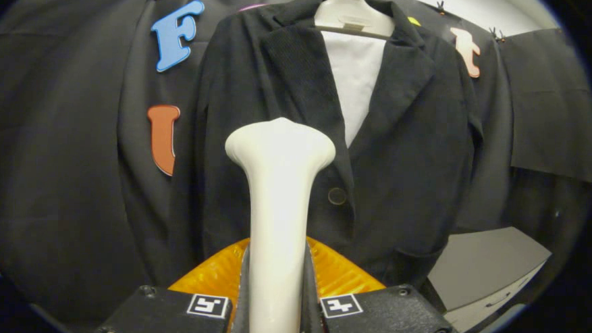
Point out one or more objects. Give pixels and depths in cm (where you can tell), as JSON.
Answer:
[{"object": "white shirt panel", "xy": [357, 75], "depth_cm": 24.1}, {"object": "garment steamer", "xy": [277, 230], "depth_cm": 11.5}, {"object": "cream plastic hanger", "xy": [347, 14]}]

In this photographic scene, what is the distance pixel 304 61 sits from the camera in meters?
0.235

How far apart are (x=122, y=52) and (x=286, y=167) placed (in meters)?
1.003

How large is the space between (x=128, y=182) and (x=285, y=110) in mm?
871

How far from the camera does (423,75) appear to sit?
23.0cm

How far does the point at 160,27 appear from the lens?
2.077ft

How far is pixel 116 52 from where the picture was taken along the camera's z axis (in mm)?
552

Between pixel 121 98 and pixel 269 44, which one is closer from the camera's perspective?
pixel 269 44

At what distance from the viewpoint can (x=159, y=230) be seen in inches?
31.19

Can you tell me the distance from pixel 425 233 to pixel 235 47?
387 millimetres

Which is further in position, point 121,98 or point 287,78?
point 121,98

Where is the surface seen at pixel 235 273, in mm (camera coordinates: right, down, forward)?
(-29, 62, 96)

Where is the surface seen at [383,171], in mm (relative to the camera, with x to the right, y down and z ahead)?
(105, 8, 251)

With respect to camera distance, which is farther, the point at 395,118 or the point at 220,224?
the point at 220,224

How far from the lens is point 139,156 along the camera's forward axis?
0.706 meters

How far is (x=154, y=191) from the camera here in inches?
28.77

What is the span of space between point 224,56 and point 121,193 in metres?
0.866

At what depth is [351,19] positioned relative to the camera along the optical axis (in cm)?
24.6
